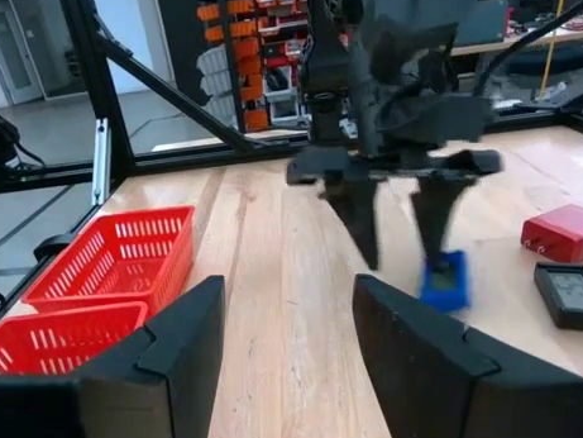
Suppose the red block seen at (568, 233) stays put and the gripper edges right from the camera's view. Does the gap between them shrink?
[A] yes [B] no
[A]
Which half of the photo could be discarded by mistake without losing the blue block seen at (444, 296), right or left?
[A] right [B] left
[B]
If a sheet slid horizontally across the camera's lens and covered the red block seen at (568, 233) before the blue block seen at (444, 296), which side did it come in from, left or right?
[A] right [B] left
[A]
